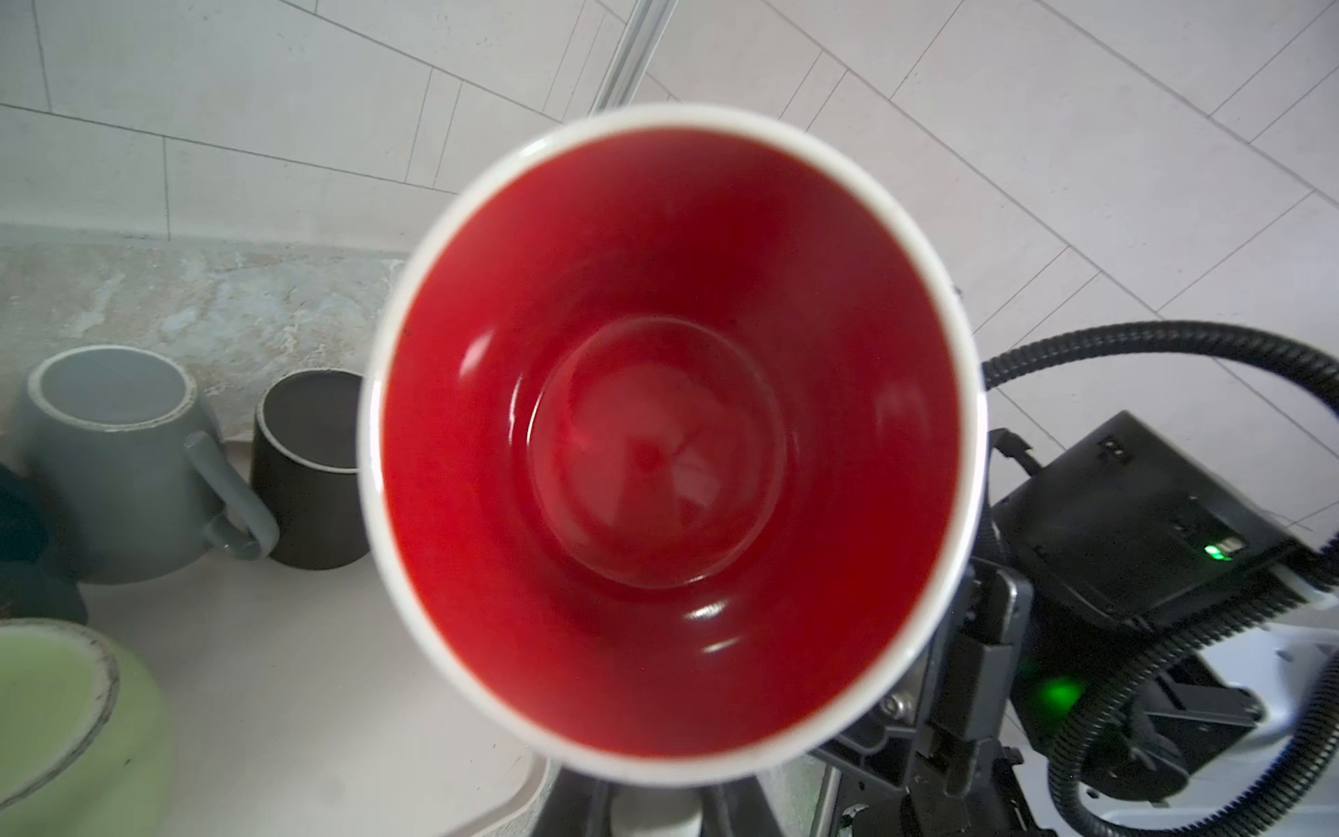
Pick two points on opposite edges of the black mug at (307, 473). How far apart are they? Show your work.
True size ≈ 11.8 cm
Edge pixels: (303, 370), (311, 569)
Apparent size = √((311 - 303)² + (569 - 370)²) = 199 px
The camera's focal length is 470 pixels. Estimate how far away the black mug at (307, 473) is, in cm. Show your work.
Depth = focal length · true size / apparent size = 470 · 11.8 / 199 = 27.9 cm
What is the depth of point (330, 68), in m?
0.434
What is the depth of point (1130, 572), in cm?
13.7
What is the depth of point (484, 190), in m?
0.062
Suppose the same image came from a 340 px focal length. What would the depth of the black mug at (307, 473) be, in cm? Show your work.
Depth = focal length · true size / apparent size = 340 · 11.8 / 199 = 20.2 cm
